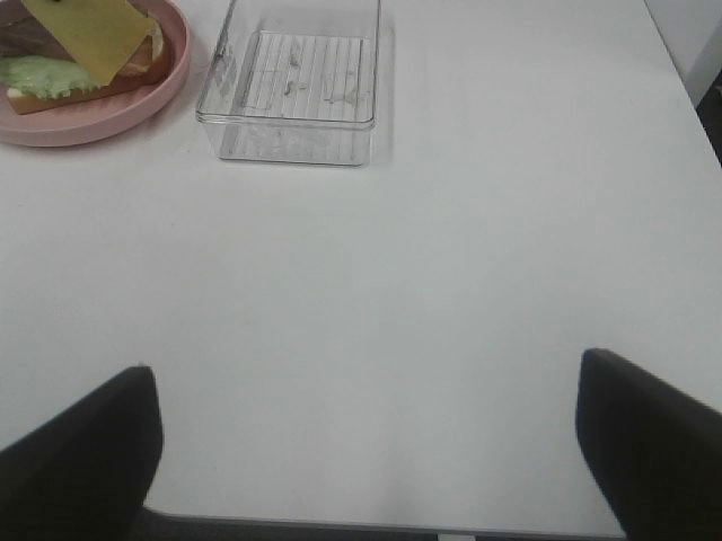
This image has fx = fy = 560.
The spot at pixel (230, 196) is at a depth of 42.7 cm.
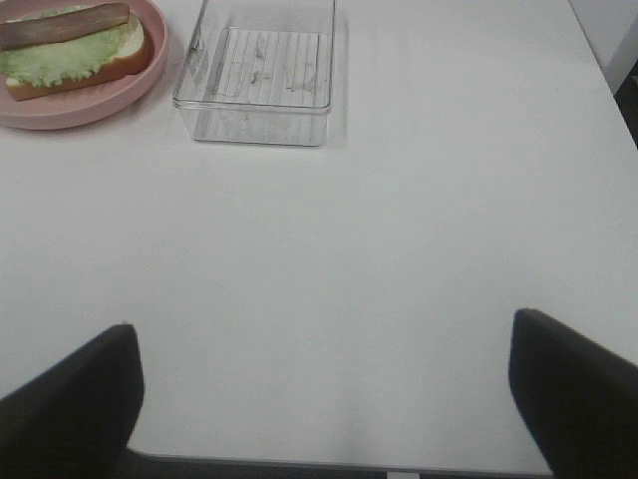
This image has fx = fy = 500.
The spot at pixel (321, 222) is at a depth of 40.1 cm.
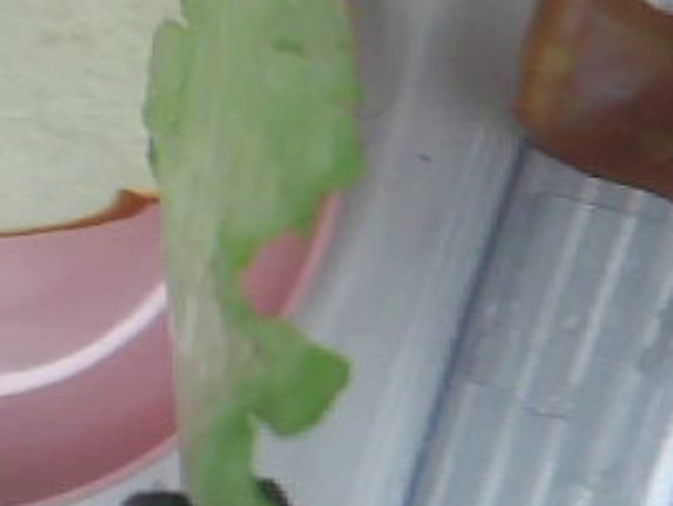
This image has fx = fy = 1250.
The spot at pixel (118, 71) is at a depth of 28.3 cm.
